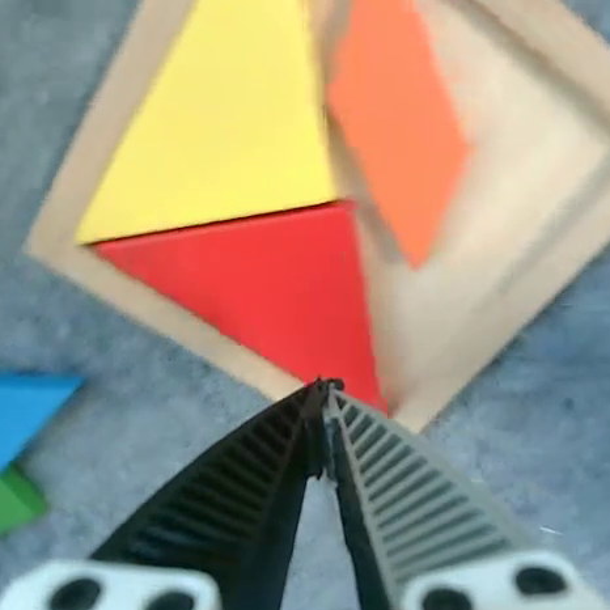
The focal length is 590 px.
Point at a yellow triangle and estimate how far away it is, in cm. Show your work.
Location: (224, 143)
Edges: (178, 38), (208, 221)
Apparent size = √((208 − 178)² + (221 − 38)²) = 185 px
Actual size ≈ 4.2 cm
Depth = focal length × actual size ÷ apparent size = 590 × 4.2 ÷ 185 = 13.4 cm
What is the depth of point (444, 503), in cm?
9.1
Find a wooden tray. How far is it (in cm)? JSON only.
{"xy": [576, 140], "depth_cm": 14.5}
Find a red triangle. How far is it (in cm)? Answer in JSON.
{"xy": [274, 280], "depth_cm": 15.8}
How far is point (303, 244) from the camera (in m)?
0.153
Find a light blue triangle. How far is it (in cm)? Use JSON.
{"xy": [12, 406], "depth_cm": 18.0}
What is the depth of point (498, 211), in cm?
15.4
